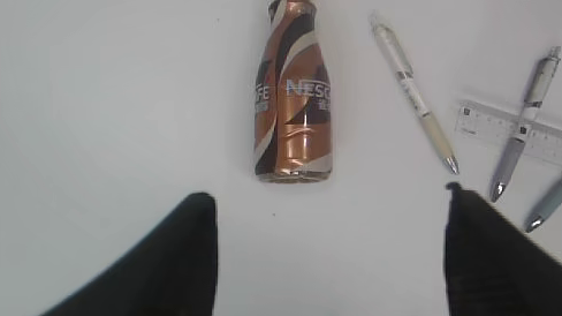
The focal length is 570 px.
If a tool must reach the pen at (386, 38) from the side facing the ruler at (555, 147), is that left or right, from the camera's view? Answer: right
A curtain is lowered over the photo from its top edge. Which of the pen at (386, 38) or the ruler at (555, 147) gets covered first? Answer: the pen
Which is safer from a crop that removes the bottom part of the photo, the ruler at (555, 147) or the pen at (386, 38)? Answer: the pen
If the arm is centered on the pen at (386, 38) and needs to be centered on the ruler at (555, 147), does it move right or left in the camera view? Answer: right
